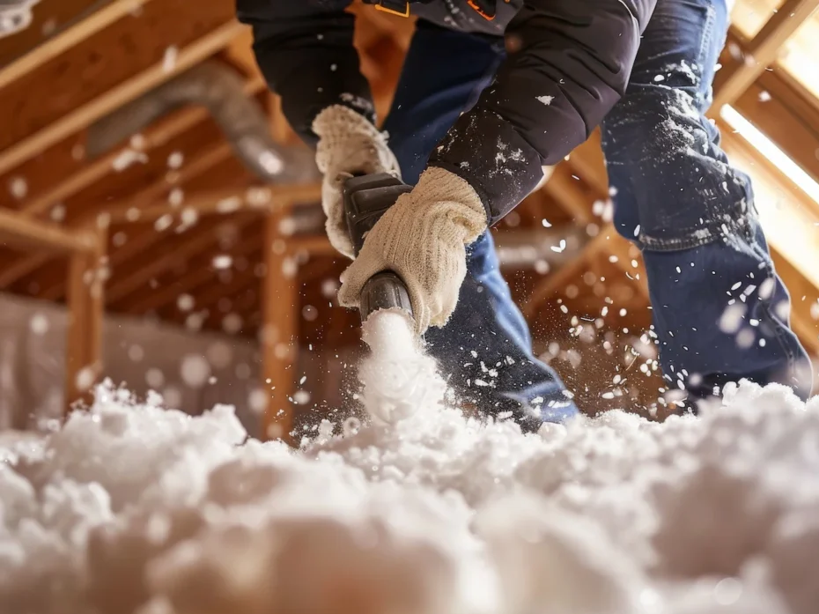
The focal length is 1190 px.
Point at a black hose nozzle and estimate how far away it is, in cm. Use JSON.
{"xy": [360, 223], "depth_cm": 137.4}
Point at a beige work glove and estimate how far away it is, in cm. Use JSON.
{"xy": [421, 246], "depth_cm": 126.5}
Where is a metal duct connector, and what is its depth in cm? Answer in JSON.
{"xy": [225, 114], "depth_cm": 298.1}
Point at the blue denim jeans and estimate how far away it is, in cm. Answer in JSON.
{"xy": [484, 294], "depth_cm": 153.6}
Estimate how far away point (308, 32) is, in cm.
154.2
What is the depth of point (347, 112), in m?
1.513
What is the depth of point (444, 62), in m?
1.566
